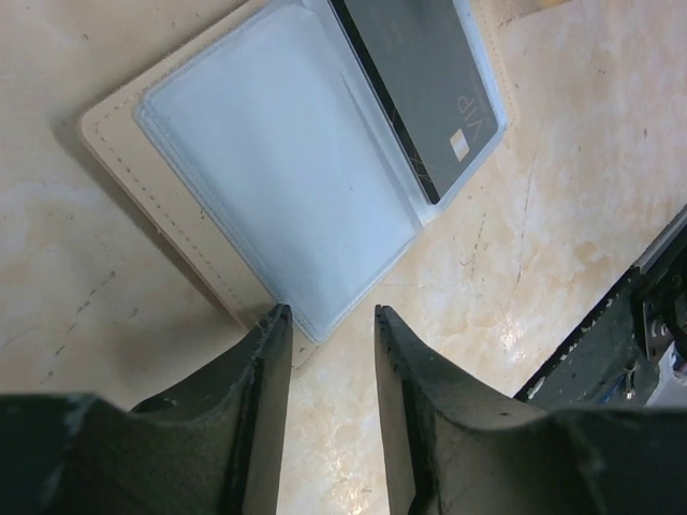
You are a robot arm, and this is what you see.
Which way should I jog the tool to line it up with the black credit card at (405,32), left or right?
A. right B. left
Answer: A. right
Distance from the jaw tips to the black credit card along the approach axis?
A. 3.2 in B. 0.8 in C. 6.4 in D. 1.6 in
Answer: A. 3.2 in
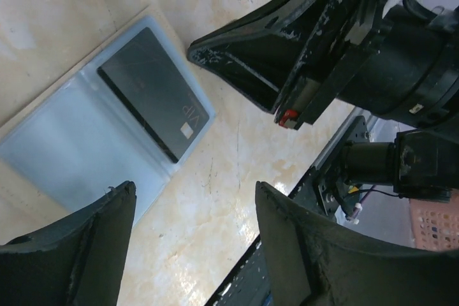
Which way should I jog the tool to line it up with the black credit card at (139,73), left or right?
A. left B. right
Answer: A. left
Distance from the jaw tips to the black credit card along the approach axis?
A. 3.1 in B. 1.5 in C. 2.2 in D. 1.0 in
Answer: A. 3.1 in
